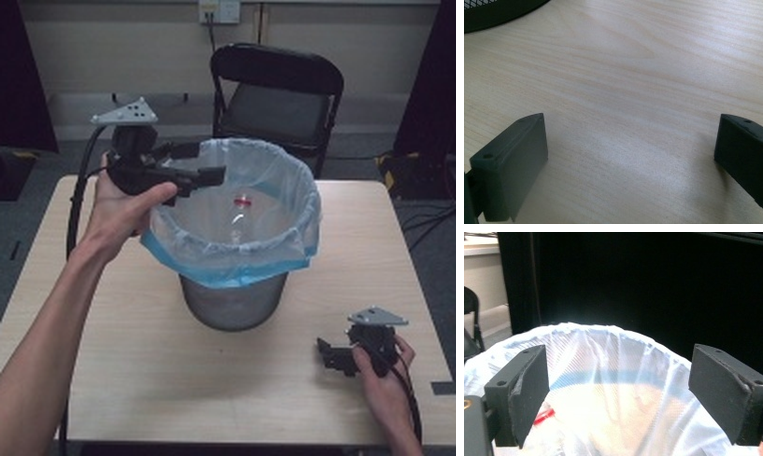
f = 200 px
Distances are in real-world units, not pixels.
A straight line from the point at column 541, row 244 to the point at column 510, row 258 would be 28.7 cm long.
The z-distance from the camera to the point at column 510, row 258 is 126.0 cm.
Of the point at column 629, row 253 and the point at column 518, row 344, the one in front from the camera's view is the point at column 518, row 344.
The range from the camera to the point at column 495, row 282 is 155.7 cm.
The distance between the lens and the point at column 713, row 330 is 114.1 cm.
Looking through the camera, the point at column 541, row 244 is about 143.7 cm away.
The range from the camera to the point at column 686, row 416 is 22.1 cm.
